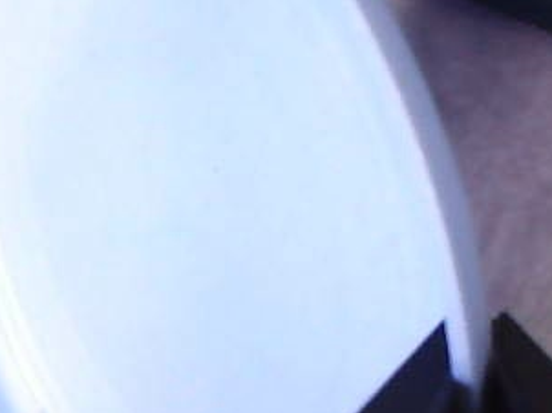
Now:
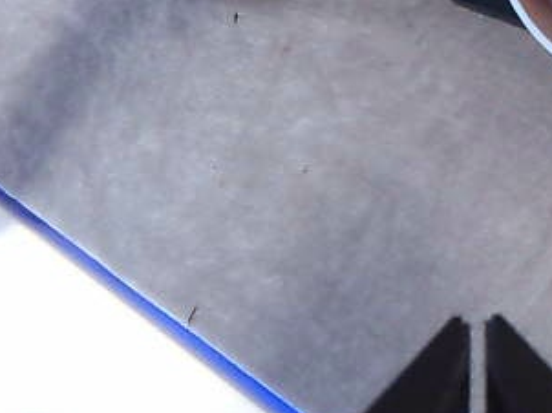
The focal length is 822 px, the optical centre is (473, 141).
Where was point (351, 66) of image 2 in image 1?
hidden
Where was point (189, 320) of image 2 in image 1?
hidden
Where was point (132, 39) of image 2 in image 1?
out of view
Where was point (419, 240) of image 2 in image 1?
hidden
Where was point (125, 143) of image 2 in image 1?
hidden
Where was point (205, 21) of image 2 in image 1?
out of view
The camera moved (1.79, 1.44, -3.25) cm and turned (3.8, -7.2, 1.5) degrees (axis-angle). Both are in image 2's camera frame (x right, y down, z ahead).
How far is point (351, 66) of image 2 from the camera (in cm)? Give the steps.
Same point in image 1: hidden, so can't triangulate
Estimated depth ≈ 40.3 cm
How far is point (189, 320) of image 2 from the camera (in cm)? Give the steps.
Same point in image 1: hidden, so can't triangulate
Estimated depth ≈ 40.8 cm
